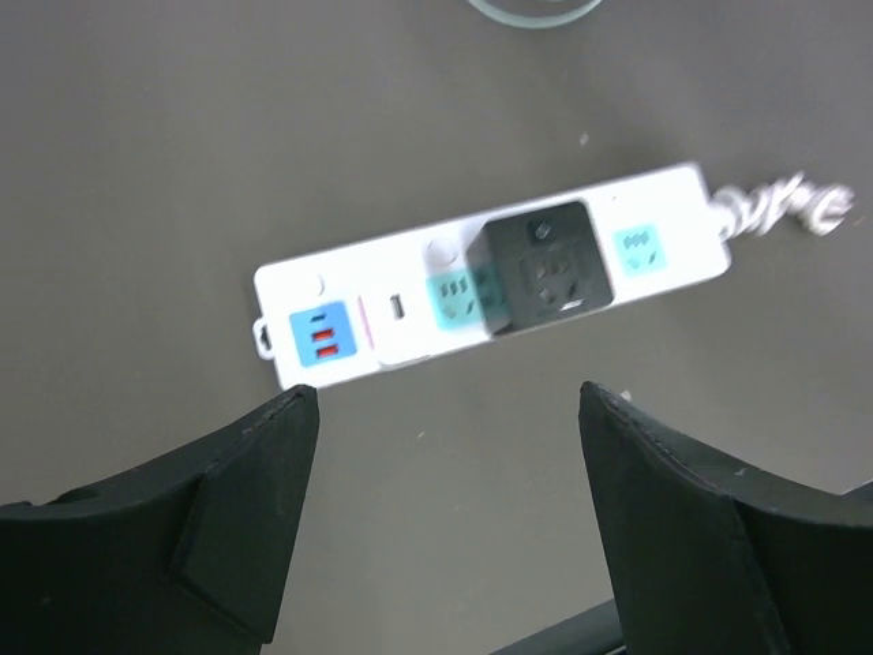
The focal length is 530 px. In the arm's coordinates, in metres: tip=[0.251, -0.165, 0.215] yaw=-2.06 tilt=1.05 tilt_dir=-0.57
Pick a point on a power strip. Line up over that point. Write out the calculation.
Power strip: at (356, 310)
Where the gripper would land: (410, 413)
Error right in the image ~ -0.035 m
Error up in the image ~ 0.061 m
Image right, in the arm's axes = (cos(yaw), sin(yaw)) = (cos(-2.06), sin(-2.06)) = (-0.470, -0.883)
Image up, in the arm's axes = (-sin(yaw), cos(yaw)) = (0.883, -0.470)
Move = error right * image right + error up * image up = -0.035 * (-0.470, -0.883) + 0.061 * (0.883, -0.470) = (0.070, 0.002) m
Goal = tip + move = (0.251, -0.165) + (0.070, 0.002) = (0.321, -0.163) m
Length of the move = sqrt(0.070**2 + 0.002**2) = 0.070 m
Already lined up (within 0.02 m)? 0.070 >= 0.02, so no
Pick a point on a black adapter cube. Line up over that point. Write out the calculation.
Black adapter cube: at (547, 258)
Where the gripper would land: (410, 413)
Error right in the image ~ 0.066 m
Error up in the image ~ 0.077 m
Image right, in the arm's axes = (cos(yaw), sin(yaw)) = (cos(-2.06), sin(-2.06)) = (-0.470, -0.883)
Image up, in the arm's axes = (-sin(yaw), cos(yaw)) = (0.883, -0.470)
Move = error right * image right + error up * image up = 0.066 * (-0.470, -0.883) + 0.077 * (0.883, -0.470) = (0.037, -0.094) m
Goal = tip + move = (0.251, -0.165) + (0.037, -0.094) = (0.288, -0.259) m
Length of the move = sqrt(0.037**2 + (-0.094)**2) = 0.101 m
Already lined up (within 0.02 m)? 0.101 >= 0.02, so no
